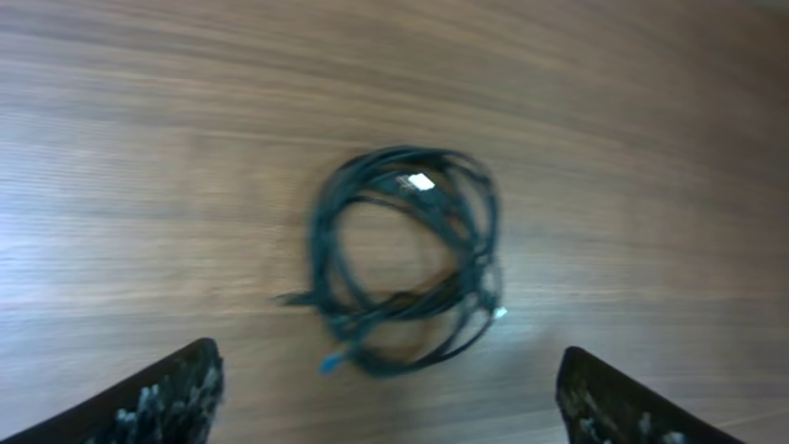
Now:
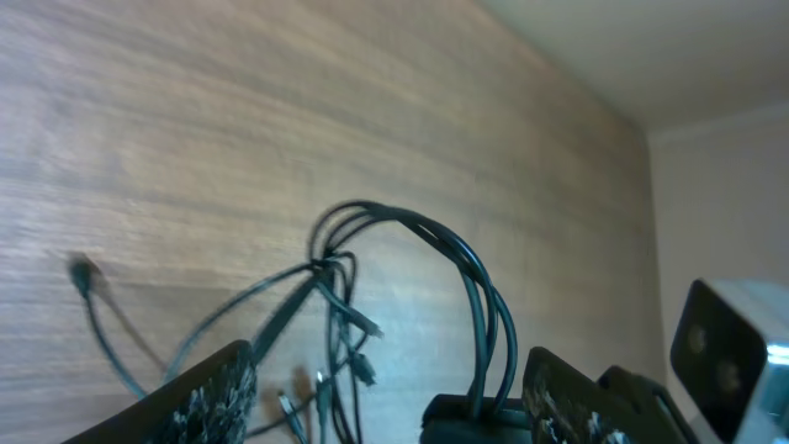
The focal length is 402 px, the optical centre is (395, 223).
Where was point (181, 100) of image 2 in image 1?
[307, 112]
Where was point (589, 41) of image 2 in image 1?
out of view
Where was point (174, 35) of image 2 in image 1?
[291, 42]
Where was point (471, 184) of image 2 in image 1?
[624, 154]
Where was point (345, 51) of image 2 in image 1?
[465, 23]
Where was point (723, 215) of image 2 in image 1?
out of view
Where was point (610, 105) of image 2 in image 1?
out of view
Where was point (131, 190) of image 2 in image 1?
[273, 216]
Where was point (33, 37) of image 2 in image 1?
[170, 74]
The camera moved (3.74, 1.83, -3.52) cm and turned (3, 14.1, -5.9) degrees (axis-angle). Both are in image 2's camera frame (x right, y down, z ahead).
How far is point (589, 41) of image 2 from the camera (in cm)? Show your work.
Match in image 1: out of view, so can't triangulate
Depth ≈ 59.1 cm
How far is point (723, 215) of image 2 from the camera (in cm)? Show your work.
Match in image 1: out of view, so can't triangulate
Depth ≈ 73.5 cm
